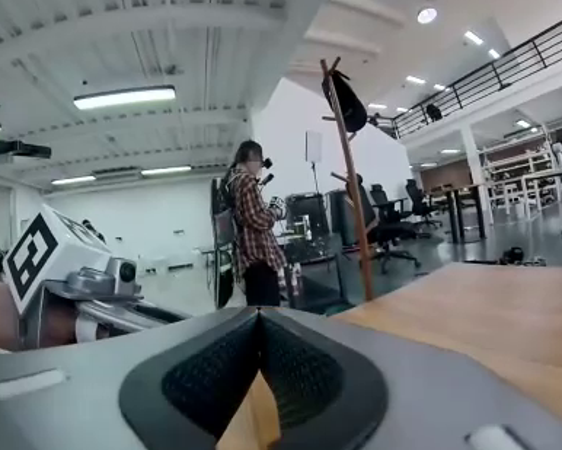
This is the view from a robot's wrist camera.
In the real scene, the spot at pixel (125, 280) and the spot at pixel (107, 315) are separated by 0.055 metres, point to point.
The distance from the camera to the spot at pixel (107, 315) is 0.123 metres.
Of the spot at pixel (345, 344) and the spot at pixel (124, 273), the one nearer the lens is the spot at pixel (345, 344).
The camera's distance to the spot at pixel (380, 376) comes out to 0.059 metres.
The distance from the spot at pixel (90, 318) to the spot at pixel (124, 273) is 0.060 metres.
